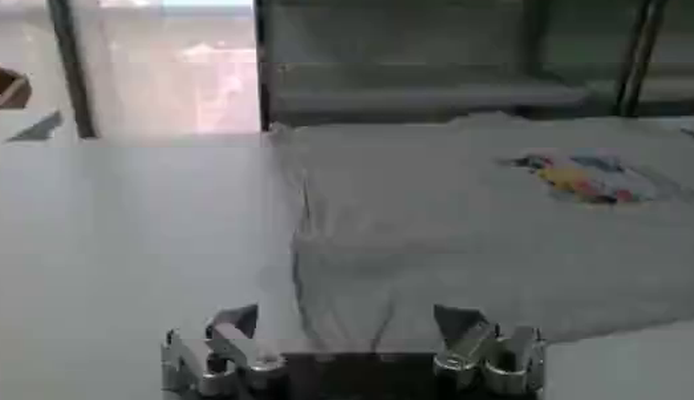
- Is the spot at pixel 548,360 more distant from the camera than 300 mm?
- no
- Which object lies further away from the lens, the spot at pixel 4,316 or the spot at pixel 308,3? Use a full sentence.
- Given the spot at pixel 4,316 and the spot at pixel 308,3, the farther one from the lens is the spot at pixel 308,3.
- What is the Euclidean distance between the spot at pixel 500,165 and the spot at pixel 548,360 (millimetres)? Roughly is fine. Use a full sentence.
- The real-world distance between the spot at pixel 500,165 and the spot at pixel 548,360 is approximately 311 mm.
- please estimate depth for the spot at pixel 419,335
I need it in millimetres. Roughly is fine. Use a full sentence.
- The range from the camera to the spot at pixel 419,335 is 251 mm.
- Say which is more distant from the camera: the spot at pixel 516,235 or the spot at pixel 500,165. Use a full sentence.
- Comparing how far the spot at pixel 516,235 and the spot at pixel 500,165 are from the camera, the farther is the spot at pixel 500,165.
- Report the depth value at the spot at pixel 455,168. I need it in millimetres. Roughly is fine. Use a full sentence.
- The camera sees the spot at pixel 455,168 at a depth of 502 mm.
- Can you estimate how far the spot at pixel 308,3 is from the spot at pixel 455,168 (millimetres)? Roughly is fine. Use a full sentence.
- The distance from the spot at pixel 455,168 to the spot at pixel 308,3 is 1099 mm.
